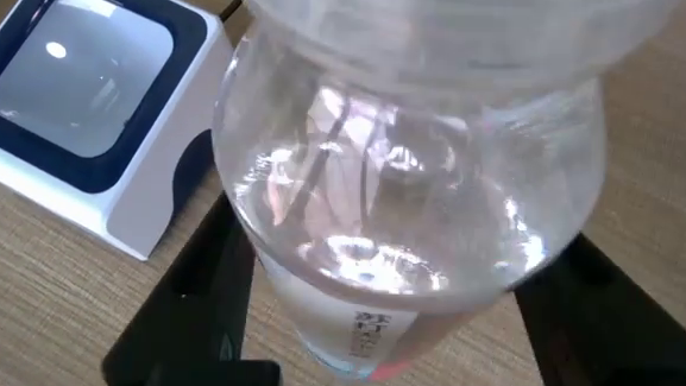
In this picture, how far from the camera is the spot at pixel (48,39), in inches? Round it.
about 8in
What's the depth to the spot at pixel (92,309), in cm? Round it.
about 21cm
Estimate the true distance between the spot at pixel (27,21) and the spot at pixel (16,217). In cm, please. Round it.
about 11cm
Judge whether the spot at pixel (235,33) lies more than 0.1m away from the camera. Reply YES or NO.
YES
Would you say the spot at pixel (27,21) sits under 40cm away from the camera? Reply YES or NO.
YES
